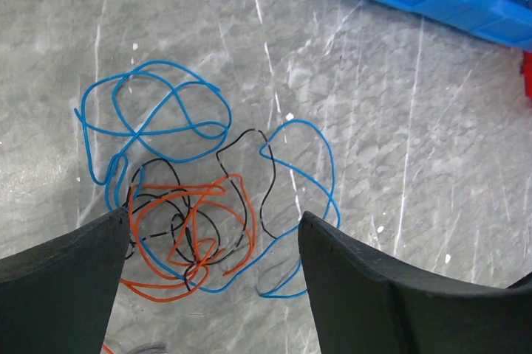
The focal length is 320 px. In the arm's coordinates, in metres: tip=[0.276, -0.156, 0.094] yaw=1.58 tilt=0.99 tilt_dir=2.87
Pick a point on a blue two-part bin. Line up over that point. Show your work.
Blue two-part bin: pixel (502, 21)
Where the gripper would land: (172, 208)
Error right in the image ≈ 0.288 m
Error up in the image ≈ 0.172 m
Image right, in the arm's axes = (cos(yaw), sin(yaw)) = (cos(1.58), sin(1.58)) = (-0.009, 1.000)
Image up, in the arm's axes = (-sin(yaw), cos(yaw)) = (-1.000, -0.009)
Move = error right × image right + error up × image up = 0.288 × (-0.009, 1.000) + 0.172 × (-1.000, -0.009) = (-0.175, 0.286) m
Goal = tip + move = (0.276, -0.156) + (-0.175, 0.286) = (0.101, 0.130) m
Length of the move = √((-0.175)² + 0.286²) = 0.335 m
Lined up to begin with (within 0.02 m)? 0.335 ≥ 0.02, so no
